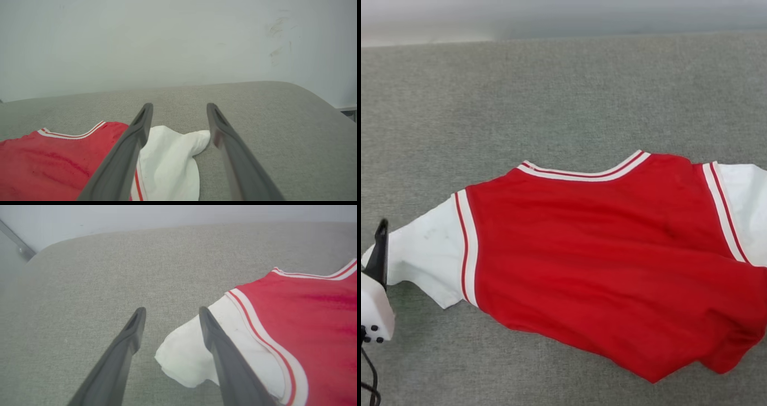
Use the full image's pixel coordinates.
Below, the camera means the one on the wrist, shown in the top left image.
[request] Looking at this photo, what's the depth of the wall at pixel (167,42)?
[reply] approx. 500 mm
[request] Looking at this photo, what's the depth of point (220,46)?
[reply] approx. 505 mm
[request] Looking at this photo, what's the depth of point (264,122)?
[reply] approx. 243 mm
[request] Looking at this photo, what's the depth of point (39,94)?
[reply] approx. 646 mm
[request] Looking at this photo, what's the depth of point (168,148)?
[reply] approx. 201 mm
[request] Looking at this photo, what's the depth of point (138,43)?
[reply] approx. 505 mm
